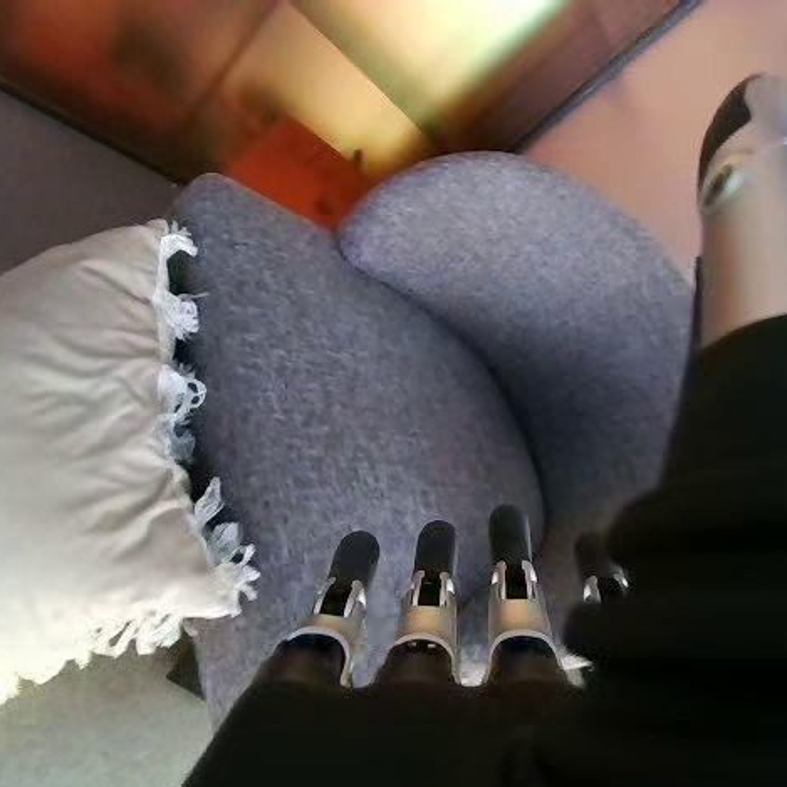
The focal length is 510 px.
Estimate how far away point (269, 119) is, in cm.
102.0
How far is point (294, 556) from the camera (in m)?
0.42
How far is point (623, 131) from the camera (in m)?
1.07
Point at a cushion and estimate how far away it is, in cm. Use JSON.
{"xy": [81, 552], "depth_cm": 35.2}
